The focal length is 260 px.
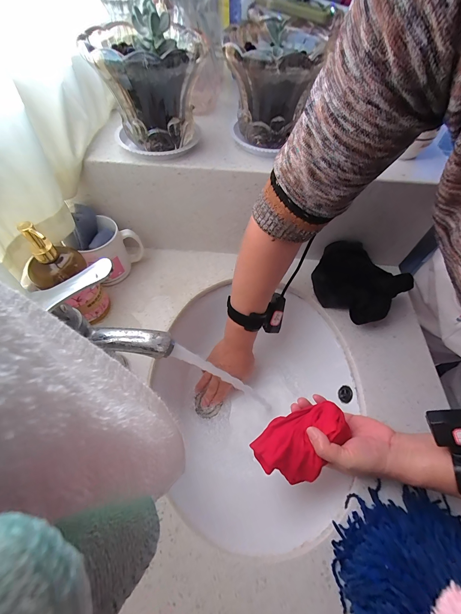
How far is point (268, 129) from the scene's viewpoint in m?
0.398

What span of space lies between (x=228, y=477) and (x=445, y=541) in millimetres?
294

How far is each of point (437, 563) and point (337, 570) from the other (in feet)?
0.329

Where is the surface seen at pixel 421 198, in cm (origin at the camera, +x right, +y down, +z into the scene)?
(31.0, -17.5, 42.4)

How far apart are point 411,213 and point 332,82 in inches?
12.96

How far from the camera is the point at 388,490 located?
0.340m

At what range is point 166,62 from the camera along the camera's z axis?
300mm

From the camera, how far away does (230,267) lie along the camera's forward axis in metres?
0.537

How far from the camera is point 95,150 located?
0.415m

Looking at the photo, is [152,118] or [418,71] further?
[152,118]

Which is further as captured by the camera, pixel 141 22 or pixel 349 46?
pixel 141 22

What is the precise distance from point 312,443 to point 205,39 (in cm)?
53.2

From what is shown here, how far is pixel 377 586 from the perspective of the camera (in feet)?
0.799

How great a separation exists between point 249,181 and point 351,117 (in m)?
0.222

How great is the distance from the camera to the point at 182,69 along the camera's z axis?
12.57 inches

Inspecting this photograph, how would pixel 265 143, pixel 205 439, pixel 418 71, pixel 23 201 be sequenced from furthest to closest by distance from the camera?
pixel 205 439, pixel 265 143, pixel 23 201, pixel 418 71

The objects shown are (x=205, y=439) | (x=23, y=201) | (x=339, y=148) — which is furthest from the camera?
(x=205, y=439)

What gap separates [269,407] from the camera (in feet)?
1.700

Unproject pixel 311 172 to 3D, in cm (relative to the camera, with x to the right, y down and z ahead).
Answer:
(8.0, -13.3, 25.8)

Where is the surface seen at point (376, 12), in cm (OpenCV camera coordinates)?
(9.0, -18.1, 16.1)

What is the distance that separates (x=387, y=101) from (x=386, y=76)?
1.4cm

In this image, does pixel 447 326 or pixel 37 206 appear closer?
pixel 37 206

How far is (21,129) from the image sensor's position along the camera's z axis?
309 millimetres
